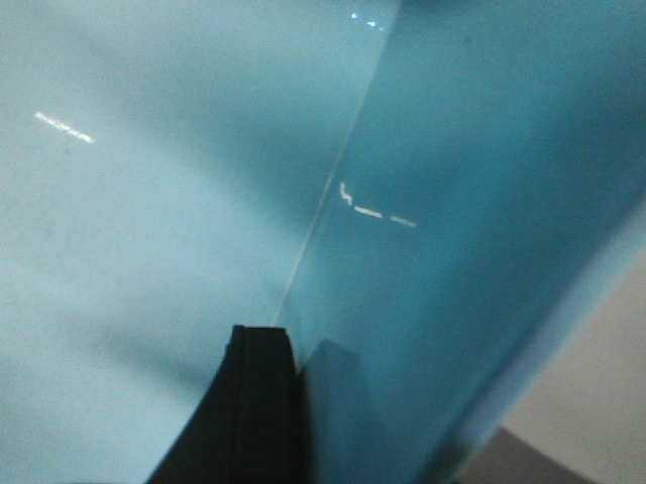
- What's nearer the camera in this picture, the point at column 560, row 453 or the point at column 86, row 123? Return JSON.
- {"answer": "point at column 86, row 123"}
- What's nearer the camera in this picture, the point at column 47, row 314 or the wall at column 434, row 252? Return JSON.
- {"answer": "wall at column 434, row 252"}
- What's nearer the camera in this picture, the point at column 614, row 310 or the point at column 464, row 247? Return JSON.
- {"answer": "point at column 464, row 247"}
